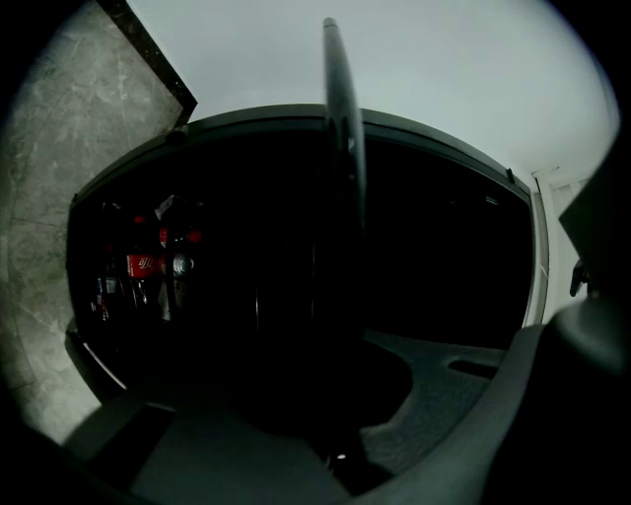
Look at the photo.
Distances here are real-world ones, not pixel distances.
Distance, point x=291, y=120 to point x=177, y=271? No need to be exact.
about 0.36 m
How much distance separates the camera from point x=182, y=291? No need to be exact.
about 0.31 m
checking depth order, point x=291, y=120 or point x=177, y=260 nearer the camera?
point x=291, y=120
